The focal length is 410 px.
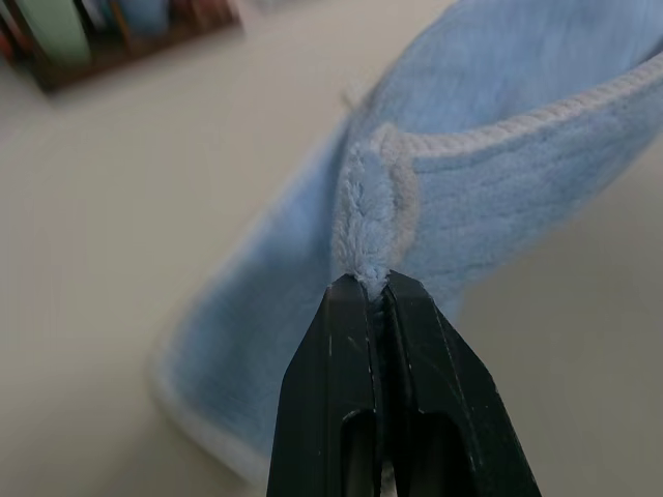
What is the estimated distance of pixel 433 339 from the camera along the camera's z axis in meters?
0.069

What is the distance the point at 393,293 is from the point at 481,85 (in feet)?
0.305

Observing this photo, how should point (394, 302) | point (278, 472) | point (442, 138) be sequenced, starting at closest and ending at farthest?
point (278, 472)
point (394, 302)
point (442, 138)

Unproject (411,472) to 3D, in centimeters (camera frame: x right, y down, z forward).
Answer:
(1.2, 3.4, 6.2)

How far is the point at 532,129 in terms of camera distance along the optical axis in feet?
0.379

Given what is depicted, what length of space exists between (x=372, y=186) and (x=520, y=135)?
0.176ft

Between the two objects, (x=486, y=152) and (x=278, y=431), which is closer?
(x=278, y=431)

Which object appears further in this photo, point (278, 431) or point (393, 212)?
point (393, 212)

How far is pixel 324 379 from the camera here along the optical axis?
0.062m

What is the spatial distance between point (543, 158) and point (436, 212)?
4.0 cm

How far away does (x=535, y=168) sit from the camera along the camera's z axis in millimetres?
120

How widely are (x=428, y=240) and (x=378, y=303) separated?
0.035 m

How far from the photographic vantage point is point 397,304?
2.97 inches

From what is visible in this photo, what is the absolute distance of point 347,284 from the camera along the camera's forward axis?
8.2 cm

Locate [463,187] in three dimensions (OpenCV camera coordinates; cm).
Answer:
(3.6, -1.7, 11.1)

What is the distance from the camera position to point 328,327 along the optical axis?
70 millimetres

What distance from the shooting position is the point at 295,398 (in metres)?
0.062

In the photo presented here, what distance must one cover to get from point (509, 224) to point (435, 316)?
0.062 meters

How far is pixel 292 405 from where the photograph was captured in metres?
0.061

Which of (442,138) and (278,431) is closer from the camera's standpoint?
(278,431)

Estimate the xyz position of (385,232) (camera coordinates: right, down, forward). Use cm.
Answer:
(1.2, -0.4, 8.8)

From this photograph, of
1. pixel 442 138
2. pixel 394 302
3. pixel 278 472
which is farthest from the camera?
pixel 442 138
